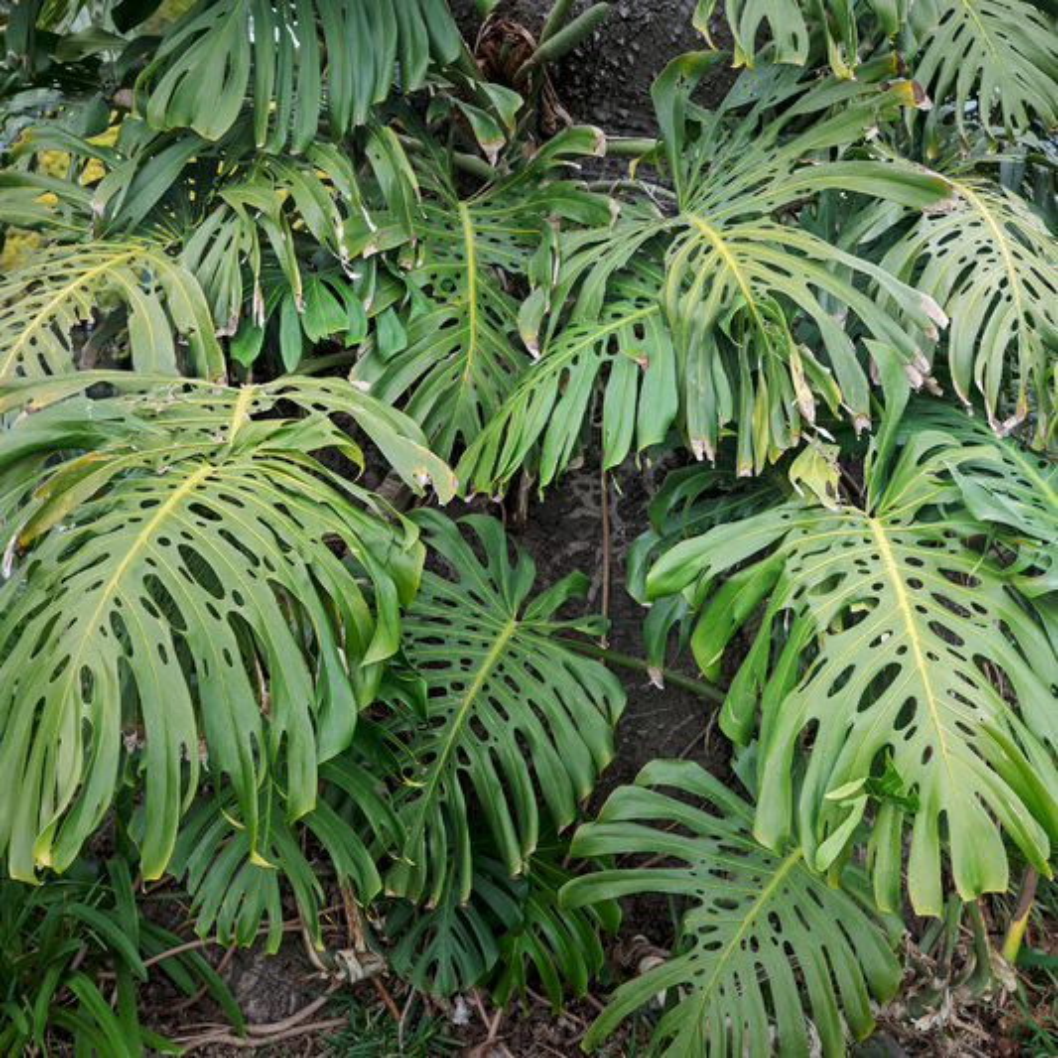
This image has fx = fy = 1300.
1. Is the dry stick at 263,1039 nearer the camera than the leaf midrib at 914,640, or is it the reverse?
leaf midrib
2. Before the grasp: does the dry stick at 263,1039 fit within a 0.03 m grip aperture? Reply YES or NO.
YES.
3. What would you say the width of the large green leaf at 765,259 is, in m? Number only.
0.57
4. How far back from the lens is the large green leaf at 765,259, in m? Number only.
1.84
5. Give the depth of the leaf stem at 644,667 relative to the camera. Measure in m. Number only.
2.05
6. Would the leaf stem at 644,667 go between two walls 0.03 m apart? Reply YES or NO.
YES.
